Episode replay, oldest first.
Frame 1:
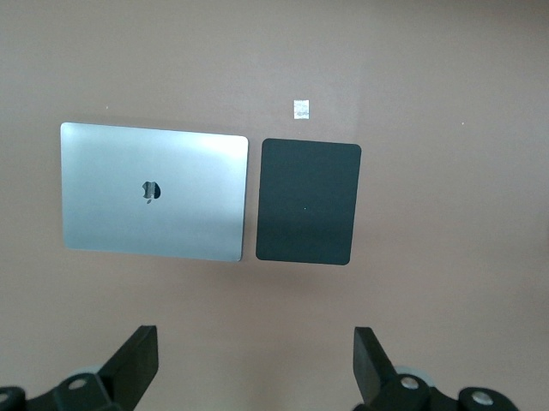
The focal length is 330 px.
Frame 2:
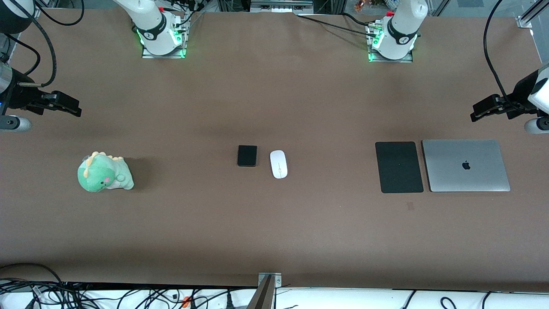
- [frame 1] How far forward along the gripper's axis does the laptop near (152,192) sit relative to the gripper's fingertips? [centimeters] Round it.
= 39
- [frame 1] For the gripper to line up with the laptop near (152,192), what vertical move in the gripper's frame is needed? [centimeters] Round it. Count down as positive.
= -6
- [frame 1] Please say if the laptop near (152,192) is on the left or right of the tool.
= left
